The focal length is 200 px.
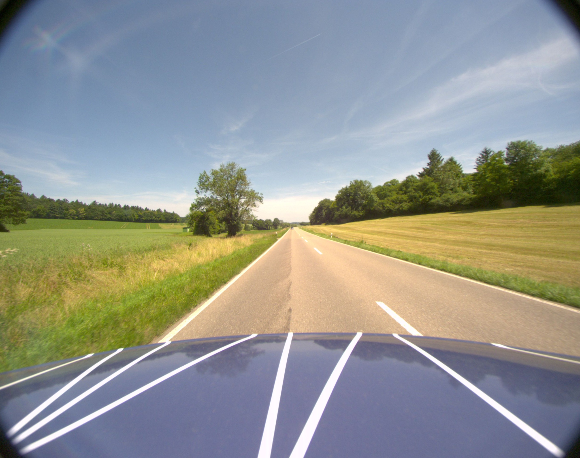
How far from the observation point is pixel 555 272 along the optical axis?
400 inches

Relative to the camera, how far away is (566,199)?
148 feet

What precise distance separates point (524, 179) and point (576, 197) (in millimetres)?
9556

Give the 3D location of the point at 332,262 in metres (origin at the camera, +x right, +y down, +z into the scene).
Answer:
(1.99, 1.49, 9.85)

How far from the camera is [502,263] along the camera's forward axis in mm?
12872

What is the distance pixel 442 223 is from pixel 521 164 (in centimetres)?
2965

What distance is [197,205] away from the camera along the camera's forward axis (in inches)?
2228

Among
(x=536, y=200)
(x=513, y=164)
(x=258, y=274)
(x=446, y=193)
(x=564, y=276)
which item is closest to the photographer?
(x=258, y=274)

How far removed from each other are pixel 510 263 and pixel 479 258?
223 centimetres

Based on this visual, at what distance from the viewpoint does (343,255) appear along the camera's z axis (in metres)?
12.2

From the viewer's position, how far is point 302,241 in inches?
997

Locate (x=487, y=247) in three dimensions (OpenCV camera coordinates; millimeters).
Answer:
(19148, 1586, 19823)

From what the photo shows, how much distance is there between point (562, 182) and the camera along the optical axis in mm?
45897

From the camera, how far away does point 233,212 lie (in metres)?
54.5

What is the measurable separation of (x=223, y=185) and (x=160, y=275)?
47318mm

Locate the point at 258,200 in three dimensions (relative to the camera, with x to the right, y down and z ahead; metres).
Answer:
(-10.05, -9.26, 61.77)

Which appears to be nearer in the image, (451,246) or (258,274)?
(258,274)

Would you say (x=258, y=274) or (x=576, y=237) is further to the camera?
(x=576, y=237)

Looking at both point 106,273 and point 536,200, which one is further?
point 536,200

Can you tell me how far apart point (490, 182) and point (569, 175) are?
41.2 ft

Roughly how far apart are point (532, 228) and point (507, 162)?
38815mm

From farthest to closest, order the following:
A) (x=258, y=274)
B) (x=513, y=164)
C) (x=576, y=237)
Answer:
(x=513, y=164) → (x=576, y=237) → (x=258, y=274)

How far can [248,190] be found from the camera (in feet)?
182
